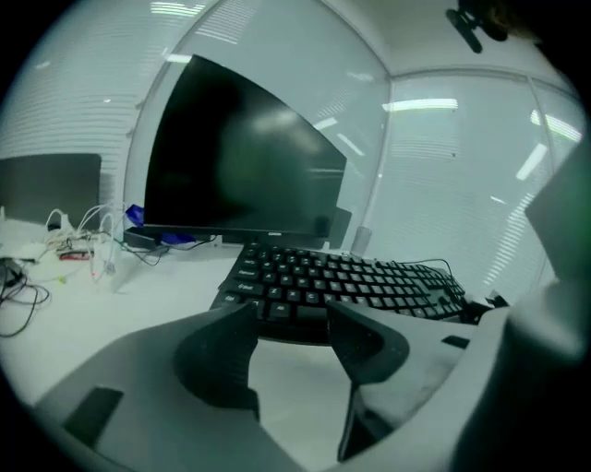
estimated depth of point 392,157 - 80 cm
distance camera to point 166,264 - 27 cm
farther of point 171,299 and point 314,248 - point 314,248
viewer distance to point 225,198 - 28 cm
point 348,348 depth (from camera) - 6 cm
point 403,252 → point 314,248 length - 56 cm
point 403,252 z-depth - 73 cm
